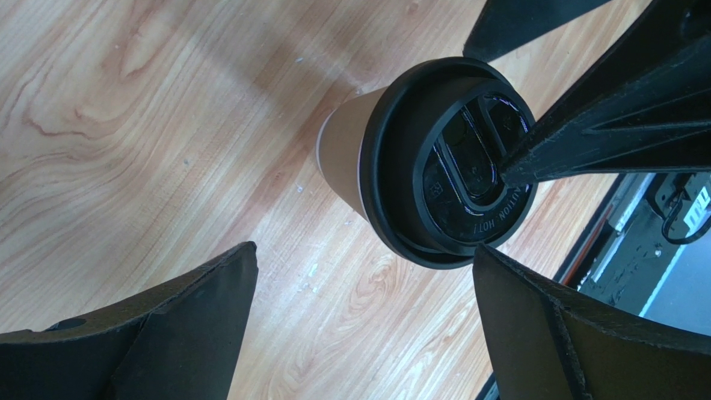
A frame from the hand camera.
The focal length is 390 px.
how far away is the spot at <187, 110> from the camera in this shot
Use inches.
8.1 in

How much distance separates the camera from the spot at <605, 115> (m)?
0.113 m

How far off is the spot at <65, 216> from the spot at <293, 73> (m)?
0.137 m

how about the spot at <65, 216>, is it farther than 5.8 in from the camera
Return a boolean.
True

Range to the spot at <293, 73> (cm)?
22.4 cm

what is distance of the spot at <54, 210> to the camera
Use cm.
19.1 cm

